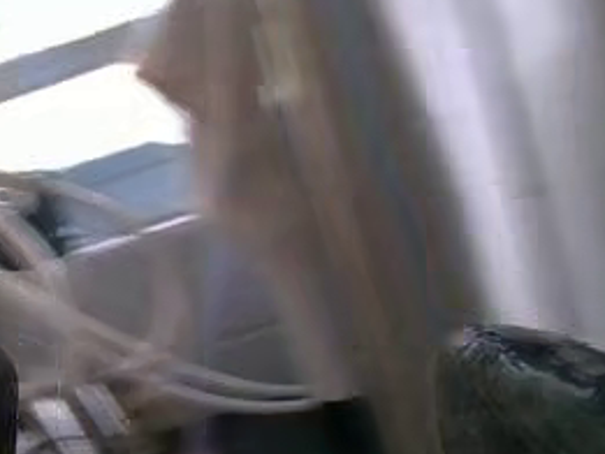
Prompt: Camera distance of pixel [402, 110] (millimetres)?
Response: 275 millimetres

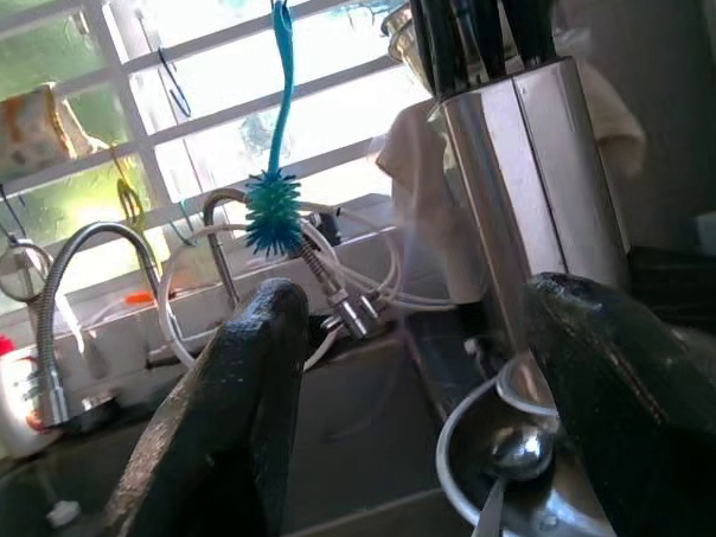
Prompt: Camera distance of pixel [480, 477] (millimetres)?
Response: 257 millimetres

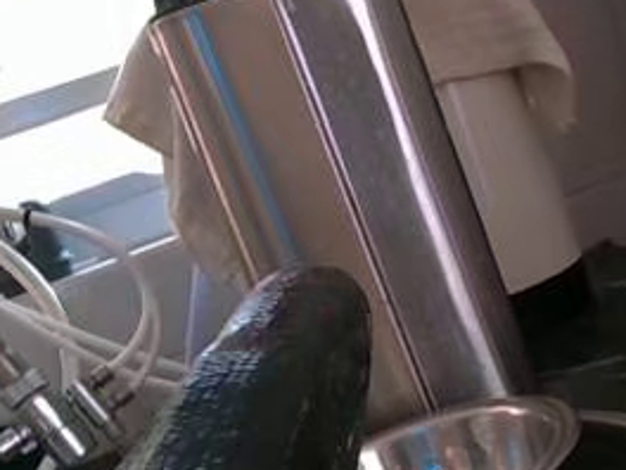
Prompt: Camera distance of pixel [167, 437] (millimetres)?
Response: 70 millimetres

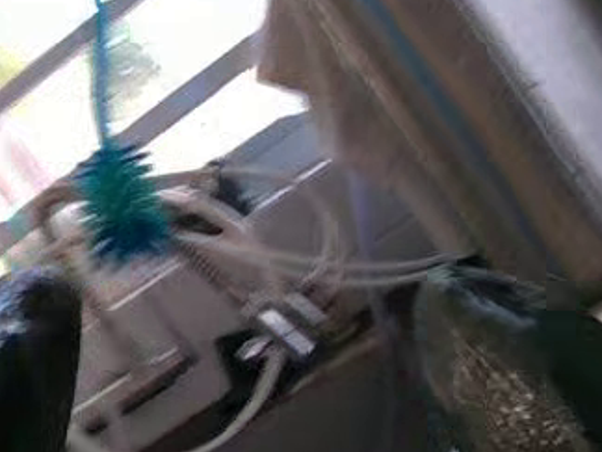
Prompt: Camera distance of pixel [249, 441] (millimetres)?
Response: 612 millimetres

